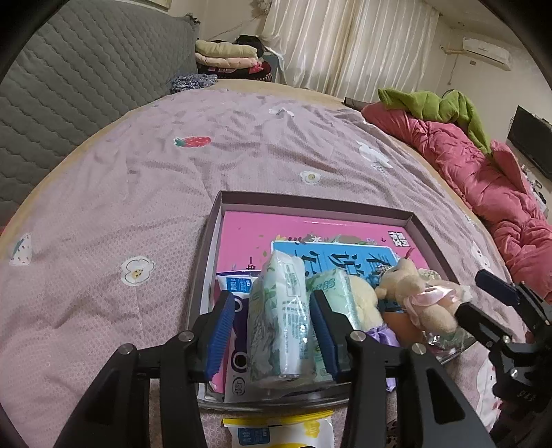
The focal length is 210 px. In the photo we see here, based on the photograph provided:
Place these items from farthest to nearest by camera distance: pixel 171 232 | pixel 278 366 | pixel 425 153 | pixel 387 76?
1. pixel 387 76
2. pixel 425 153
3. pixel 171 232
4. pixel 278 366

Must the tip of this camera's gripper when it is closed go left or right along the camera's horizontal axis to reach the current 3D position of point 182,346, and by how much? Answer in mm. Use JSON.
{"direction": "left", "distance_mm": 34}

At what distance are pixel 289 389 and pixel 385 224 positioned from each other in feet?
0.898

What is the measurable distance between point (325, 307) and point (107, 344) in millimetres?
180

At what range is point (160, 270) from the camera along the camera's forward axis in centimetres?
18.2

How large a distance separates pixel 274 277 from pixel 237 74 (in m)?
1.743

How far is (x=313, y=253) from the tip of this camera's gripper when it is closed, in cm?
11.6

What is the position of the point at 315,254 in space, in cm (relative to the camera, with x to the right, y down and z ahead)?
(4.7, 1.5, 23.4)

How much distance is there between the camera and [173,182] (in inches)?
10.71

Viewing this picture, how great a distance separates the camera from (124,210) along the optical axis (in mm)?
215

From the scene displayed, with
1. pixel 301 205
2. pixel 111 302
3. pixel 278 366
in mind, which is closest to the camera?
pixel 278 366

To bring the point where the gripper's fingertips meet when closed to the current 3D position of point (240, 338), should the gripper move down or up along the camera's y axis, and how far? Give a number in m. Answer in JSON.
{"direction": "down", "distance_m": 0.033}

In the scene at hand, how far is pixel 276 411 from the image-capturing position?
112mm

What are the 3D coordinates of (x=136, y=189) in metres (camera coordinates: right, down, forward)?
(-0.192, -0.073, 0.245)

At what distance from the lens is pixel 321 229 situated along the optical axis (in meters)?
0.266

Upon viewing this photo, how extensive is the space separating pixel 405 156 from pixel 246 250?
0.591 metres

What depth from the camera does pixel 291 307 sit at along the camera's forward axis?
4.08 inches

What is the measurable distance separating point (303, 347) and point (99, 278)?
0.192 m

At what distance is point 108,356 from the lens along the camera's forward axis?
0.116 meters

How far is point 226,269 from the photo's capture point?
20.2cm

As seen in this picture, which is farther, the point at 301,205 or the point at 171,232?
the point at 301,205

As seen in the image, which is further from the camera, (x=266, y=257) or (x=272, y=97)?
(x=272, y=97)

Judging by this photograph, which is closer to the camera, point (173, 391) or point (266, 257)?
point (173, 391)

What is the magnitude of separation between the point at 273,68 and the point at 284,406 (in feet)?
8.858

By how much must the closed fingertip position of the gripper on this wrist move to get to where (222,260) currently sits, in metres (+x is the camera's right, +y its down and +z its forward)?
(-0.051, -0.015, 0.078)

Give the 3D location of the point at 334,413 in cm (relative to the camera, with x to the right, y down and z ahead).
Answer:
(4.5, 13.0, 11.5)

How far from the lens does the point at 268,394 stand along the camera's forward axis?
0.116 meters
